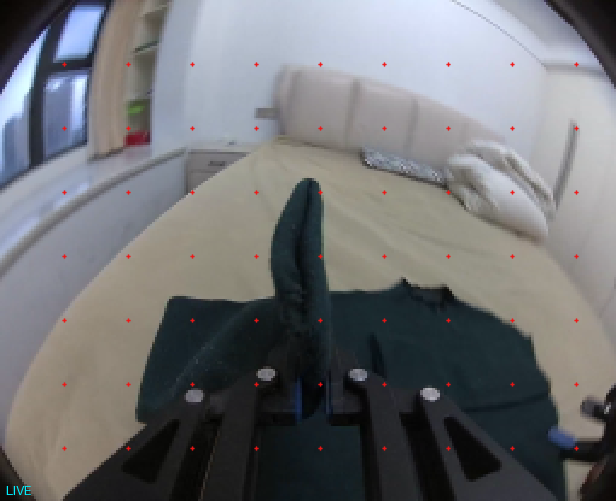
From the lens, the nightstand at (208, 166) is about 5.7 feet away.
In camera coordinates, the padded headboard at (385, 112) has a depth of 4.5 feet.
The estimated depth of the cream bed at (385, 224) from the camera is 2.0 feet.
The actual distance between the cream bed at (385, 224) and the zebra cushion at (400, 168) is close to 2.9 feet.
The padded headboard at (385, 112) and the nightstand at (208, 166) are 4.8 feet apart.
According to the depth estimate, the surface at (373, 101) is 4.4 feet from the camera.
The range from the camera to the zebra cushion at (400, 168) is 4.2 feet.
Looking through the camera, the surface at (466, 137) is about 4.2 feet away.
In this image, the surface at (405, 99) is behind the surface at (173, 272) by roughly 3.1 feet.
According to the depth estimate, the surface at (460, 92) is 4.0 feet from the camera.
